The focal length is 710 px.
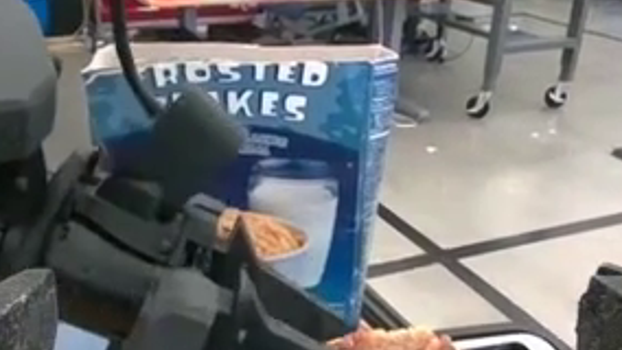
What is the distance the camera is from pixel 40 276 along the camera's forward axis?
99 millimetres

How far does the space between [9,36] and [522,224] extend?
8.417 feet

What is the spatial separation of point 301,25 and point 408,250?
5.516 feet

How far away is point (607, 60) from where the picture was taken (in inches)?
194.08

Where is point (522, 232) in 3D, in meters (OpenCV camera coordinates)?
(0.735, 0.205, 2.574)

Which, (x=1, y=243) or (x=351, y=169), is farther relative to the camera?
(x=351, y=169)

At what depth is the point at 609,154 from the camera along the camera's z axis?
332.2cm

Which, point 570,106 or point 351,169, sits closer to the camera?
point 351,169

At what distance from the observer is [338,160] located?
0.490 m

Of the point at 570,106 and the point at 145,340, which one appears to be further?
the point at 570,106

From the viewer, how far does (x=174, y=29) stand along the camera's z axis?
3.185 meters

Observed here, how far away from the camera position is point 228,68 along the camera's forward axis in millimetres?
460

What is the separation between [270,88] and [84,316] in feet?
0.785

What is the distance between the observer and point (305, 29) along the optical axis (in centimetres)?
370.9

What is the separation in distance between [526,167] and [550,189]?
8.90 inches

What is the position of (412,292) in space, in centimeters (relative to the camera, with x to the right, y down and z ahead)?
(30.0, 35.4, 217.5)

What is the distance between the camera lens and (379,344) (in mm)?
318

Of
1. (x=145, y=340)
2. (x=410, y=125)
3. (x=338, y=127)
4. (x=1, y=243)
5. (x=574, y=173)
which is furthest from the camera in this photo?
(x=410, y=125)

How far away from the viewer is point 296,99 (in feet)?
1.549

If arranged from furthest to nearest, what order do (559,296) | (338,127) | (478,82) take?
(478,82), (559,296), (338,127)

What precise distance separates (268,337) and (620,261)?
2.416 m

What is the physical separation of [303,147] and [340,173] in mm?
32

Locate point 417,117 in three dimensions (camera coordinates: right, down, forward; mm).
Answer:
(526, -294, 3667)
